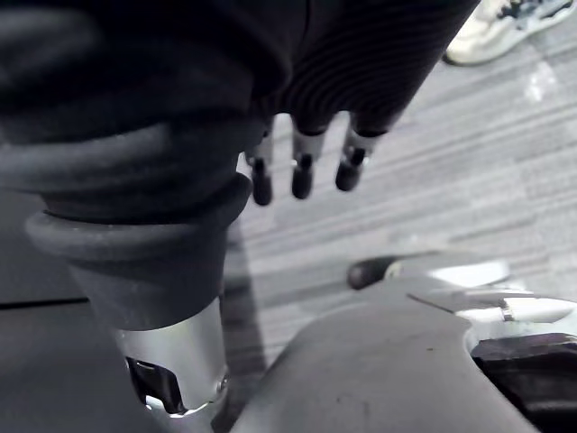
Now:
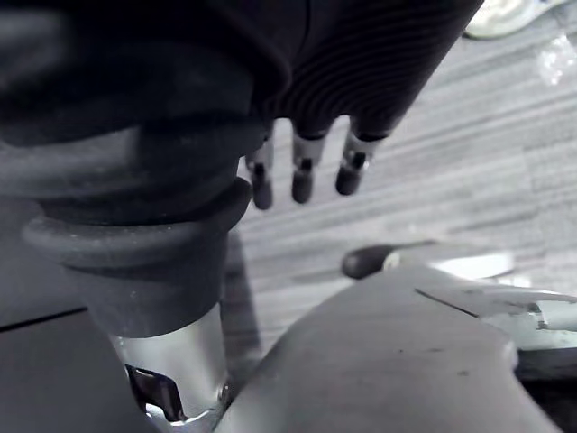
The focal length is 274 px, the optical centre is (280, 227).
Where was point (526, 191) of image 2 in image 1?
[522, 199]
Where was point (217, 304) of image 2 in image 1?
on the gripper
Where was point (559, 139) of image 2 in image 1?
[548, 150]
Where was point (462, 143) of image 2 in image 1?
[456, 157]
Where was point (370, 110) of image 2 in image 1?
on the gripper
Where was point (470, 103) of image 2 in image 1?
[460, 121]
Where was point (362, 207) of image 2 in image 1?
[365, 219]
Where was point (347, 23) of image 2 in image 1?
on the gripper
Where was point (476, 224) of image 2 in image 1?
[476, 232]
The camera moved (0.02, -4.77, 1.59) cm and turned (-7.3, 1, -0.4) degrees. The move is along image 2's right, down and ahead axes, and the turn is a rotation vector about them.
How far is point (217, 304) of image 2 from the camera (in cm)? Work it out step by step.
Match in image 1: it moves with the camera, so can't triangulate
Depth ≈ 7.6 cm
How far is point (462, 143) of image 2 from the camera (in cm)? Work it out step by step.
Match in image 1: (456, 157)
Lens distortion: small
Without the rotation = (456, 157) rotated by (7.3, -1, 0.4) degrees = (457, 121)
Disparity in y = 121 - 143 = -22 px
Pixels from centre = 121 - 227 = -106 px
Depth = (focal length * move down - pixels from centre * move ahead) / disparity = (274 * (-4.77) - (-106) * 1.59) / (-22) = (-1306.98 - (-168.54)) / (-22) = -1138.44 / (-22) = 51.7 cm
